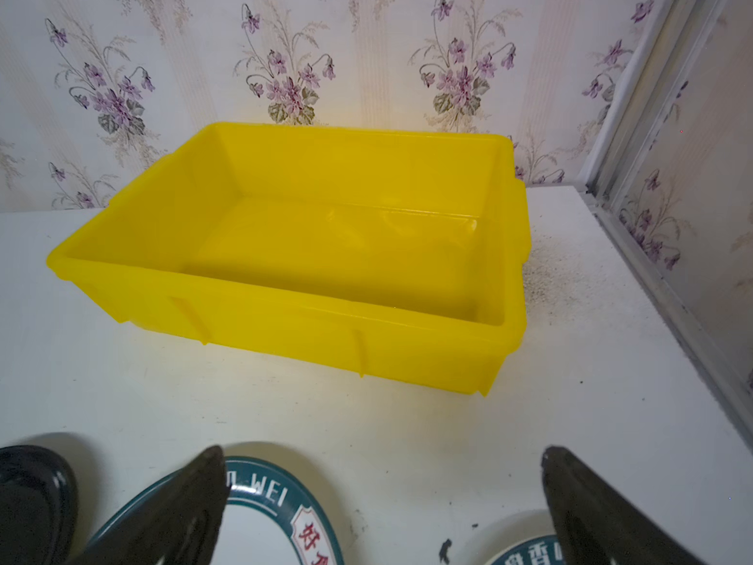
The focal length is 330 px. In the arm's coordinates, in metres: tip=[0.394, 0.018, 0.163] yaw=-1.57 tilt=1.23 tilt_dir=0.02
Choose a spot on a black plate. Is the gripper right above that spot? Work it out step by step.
Black plate: pixel (10, 488)
Where the gripper would land: (395, 541)
Error right in the picture: about -0.272 m
Error up in the picture: about 0.033 m
Picture right, in the arm's axes = (cos(yaw), sin(yaw)) = (cos(-1.57), sin(-1.57)) = (0.001, -1.000)
Picture up, in the arm's axes = (-sin(yaw), cos(yaw)) = (1.000, 0.001)
Move = error right * picture right + error up * picture up = -0.272 * (0.001, -1.000) + 0.033 * (1.000, 0.001) = (0.033, 0.272) m
Goal = tip + move = (0.394, 0.018) + (0.033, 0.272) = (0.427, 0.290) m
Distance to move = sqrt(0.033^2 + 0.272^2) = 0.274 m
Lined up (within 0.02 m)? 0.274 >= 0.02, so no
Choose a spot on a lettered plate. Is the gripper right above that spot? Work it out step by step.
Lettered plate: pixel (277, 532)
Where the gripper would land: (395, 541)
Error right in the picture: about -0.075 m
Error up in the picture: about 0.005 m
Picture right, in the arm's axes = (cos(yaw), sin(yaw)) = (cos(-1.57), sin(-1.57)) = (0.001, -1.000)
Picture up, in the arm's axes = (-sin(yaw), cos(yaw)) = (1.000, 0.001)
Move = error right * picture right + error up * picture up = -0.075 * (0.001, -1.000) + 0.005 * (1.000, 0.001) = (0.005, 0.075) m
Goal = tip + move = (0.394, 0.018) + (0.005, 0.075) = (0.399, 0.093) m
Distance to move = sqrt(0.005^2 + 0.075^2) = 0.075 m
Lined up (within 0.02 m)? 0.075 >= 0.02, so no
